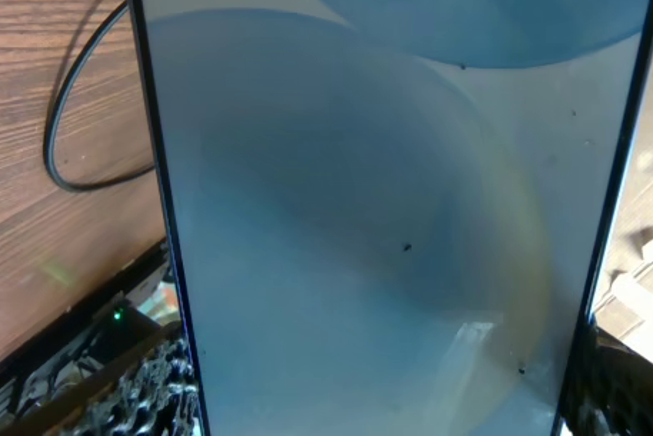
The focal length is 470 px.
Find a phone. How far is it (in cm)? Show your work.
Pixel: (396, 65)
Opposite edges: (159, 178), (620, 178)
Apparent span = 620 − 159 = 461 px
True span ≈ 7.3 cm
Depth = focal length × true span ÷ apparent span = 470 × 7.3 ÷ 461 = 7.4 cm
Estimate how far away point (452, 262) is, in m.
0.079
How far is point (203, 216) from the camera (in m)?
0.077
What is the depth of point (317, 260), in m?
0.079
